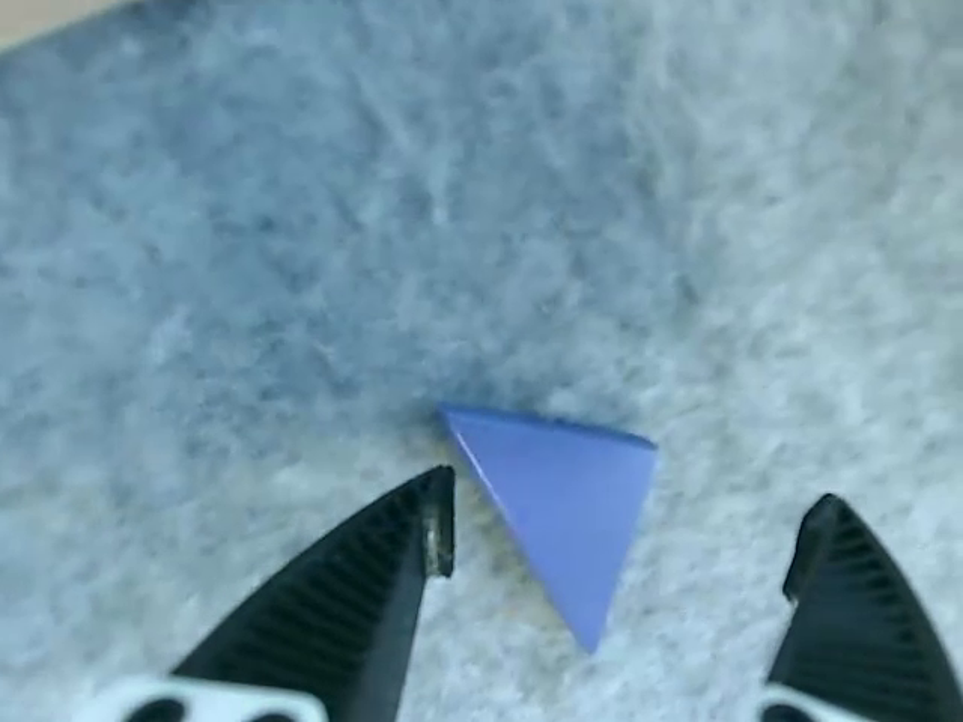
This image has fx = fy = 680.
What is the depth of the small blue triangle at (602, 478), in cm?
13.8
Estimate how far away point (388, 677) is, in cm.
9.3
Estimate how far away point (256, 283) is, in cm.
11.7
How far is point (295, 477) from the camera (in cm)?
12.7
